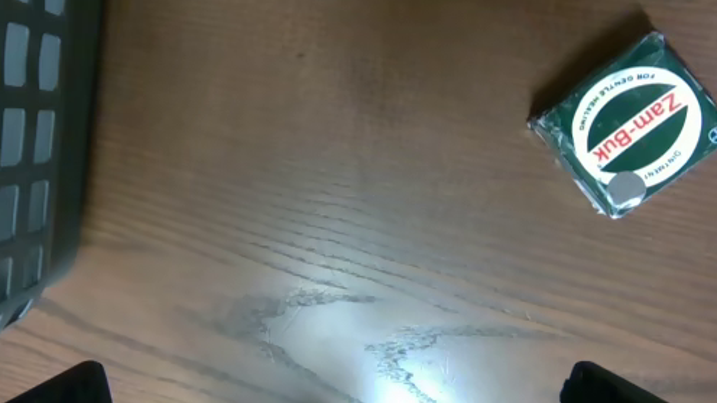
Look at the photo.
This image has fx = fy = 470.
Question: Find the offset of the small green Zam-Buk box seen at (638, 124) from the fingertip point, expressed in the gripper frame. I need it in mm. Reply in plain English.
Answer: 142 millimetres to the right, 19 millimetres up and 143 millimetres forward in the hand's frame.

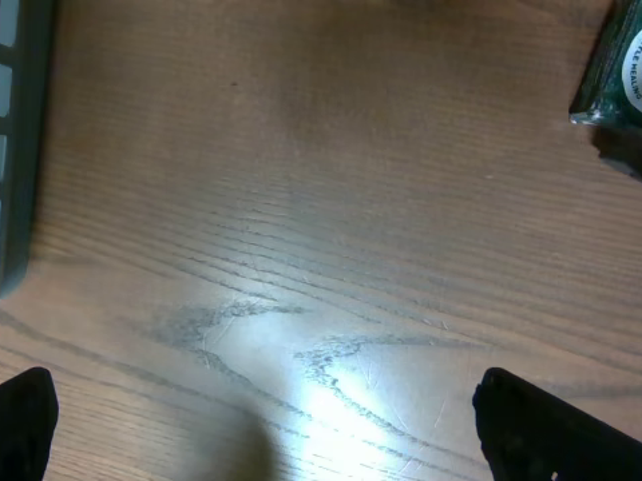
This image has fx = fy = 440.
Question: Find the offset of the dark green Zam-Buk box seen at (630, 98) from the fingertip point, expressed in the gripper frame. I need it in mm. Reply in plain English.
Answer: 177 millimetres to the right, 43 millimetres up and 144 millimetres forward in the hand's frame.

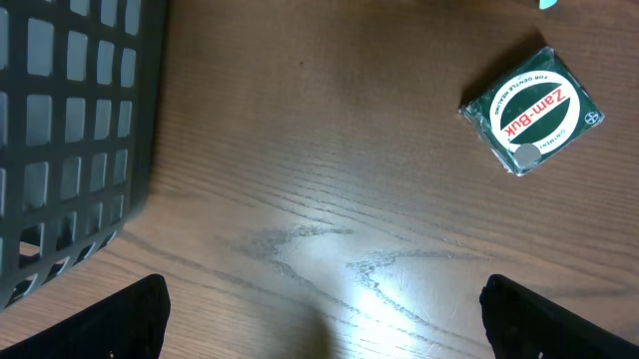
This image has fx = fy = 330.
Question: Find the offset of the green round-label Zam-Buk tin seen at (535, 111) from the fingertip point, expressed in the gripper frame. I need it in mm. Reply in plain English.
Answer: 143 millimetres to the right, 19 millimetres up and 143 millimetres forward in the hand's frame.

